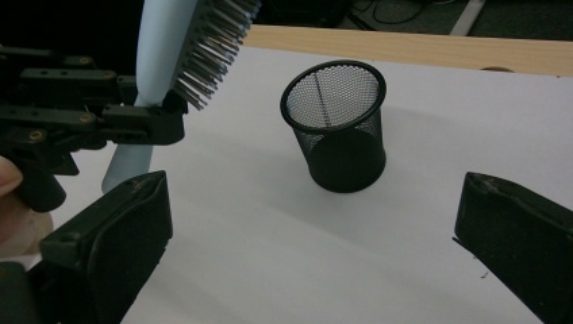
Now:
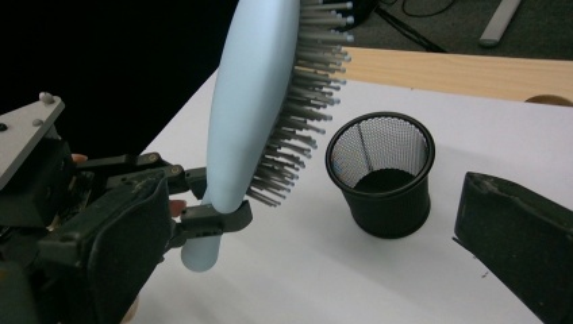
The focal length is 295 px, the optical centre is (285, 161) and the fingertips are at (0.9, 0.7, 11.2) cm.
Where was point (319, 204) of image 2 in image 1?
[273, 158]
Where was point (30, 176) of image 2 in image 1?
out of view
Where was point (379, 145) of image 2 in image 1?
[336, 98]
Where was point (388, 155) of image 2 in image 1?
[345, 109]
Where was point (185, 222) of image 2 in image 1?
[108, 120]
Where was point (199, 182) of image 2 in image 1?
[132, 89]
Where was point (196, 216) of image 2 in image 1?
[119, 113]
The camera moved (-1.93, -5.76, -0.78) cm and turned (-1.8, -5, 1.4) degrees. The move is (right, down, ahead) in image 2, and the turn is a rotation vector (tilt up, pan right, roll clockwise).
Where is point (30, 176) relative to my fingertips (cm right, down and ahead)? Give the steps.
In image 1: out of view, so can't triangulate
Estimated depth ≈ 15.2 cm
Right of the camera ≈ -13.3 cm
Down from the camera ≈ 0.8 cm
Offset = (right, down, depth) − fingertips = (-13.3, 0.8, 15.2) − (0.9, 0.7, 11.2) = (-14.2, 0.1, 4.0) cm
Would closing now pinch that exact spot? no
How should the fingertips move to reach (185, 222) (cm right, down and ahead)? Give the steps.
In image 1: (108, 120)
Lens distortion: small
Without the rotation = (108, 120) rotated by (1.8, 5, -1.4) degrees = (140, 116)
Shift in y = 116 − 222 = -106 px
Pixels from centre = 116 − 161 = -45 px
Depth = (focal length × move down − pixels from centre × move ahead) ÷ shift = (295 × (-5.76) − (-45) × (-0.78)) ÷ (-106) = (-1699.2 − 35.1) ÷ (-106) = -1734.3 ÷ (-106) = 16.4 cm
Right of the camera = (x − centre x) × depth ÷ focal length = (185 − 285) × 16.4 ÷ 295 = -5.6 cm
Down from the camera = (y − centre y) × depth ÷ focal length = (222 − 161) × 16.4 ÷ 295 = 3.4 cm
Offset = (right, down, depth) − fingertips = (-5.6, 3.4, 16.4) − (0.9, 0.7, 11.2) = (-6.5, 2.7, 5.2) cm
Would closing now pinch that exact spot? no
